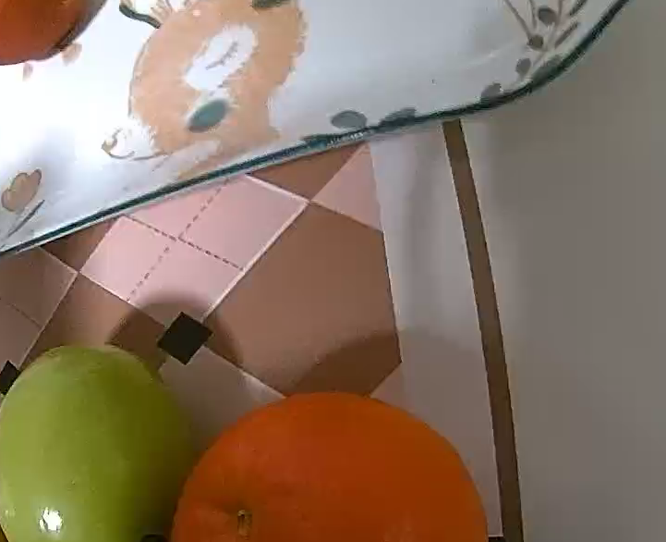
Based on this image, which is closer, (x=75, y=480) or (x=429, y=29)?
(x=75, y=480)

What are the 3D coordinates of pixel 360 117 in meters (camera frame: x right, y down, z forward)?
(0.006, -0.036, 0.128)

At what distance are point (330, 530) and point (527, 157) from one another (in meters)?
0.101

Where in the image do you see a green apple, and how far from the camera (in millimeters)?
(90, 461), 110 millimeters

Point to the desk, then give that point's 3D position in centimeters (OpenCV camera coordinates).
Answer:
(648,345), at (7.3, 1.4, 11.7)

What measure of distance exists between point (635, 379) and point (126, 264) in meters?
0.149

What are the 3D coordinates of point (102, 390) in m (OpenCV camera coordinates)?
(-0.053, 0.026, 0.121)

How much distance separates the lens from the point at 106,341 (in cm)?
17.1

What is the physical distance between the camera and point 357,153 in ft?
0.504

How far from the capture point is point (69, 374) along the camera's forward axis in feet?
0.403

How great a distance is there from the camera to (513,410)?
0.410 feet

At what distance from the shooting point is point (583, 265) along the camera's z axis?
0.127 meters

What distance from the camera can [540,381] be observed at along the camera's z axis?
0.124 metres

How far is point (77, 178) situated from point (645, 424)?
18.2 cm

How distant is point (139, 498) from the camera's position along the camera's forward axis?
0.370 feet

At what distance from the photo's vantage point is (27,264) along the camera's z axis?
194 mm

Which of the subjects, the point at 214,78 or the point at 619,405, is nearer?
the point at 619,405

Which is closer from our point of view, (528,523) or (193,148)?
(528,523)

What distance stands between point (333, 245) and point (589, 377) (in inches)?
2.84
